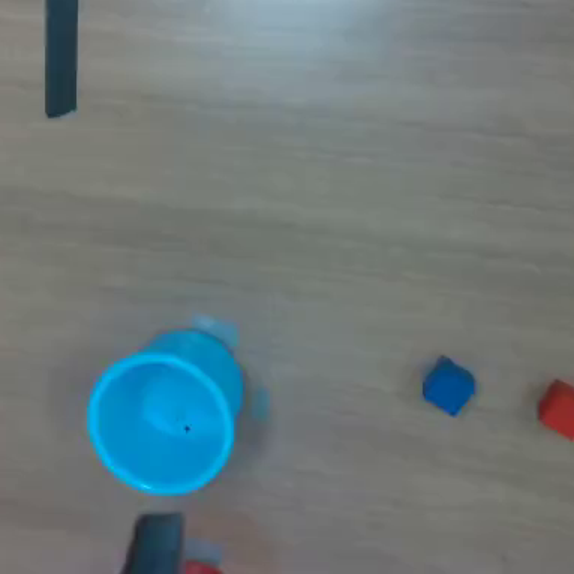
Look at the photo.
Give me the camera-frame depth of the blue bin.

The camera is 67.7 centimeters from the blue bin.

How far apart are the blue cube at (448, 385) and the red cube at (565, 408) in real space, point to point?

About 7.4 centimeters apart.

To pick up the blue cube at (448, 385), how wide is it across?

Somewhere near 3.2 centimeters.

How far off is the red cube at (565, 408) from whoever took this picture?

The red cube at (565, 408) sits about 59.5 centimeters away.

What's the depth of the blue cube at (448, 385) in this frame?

Close to 60.7 centimeters.

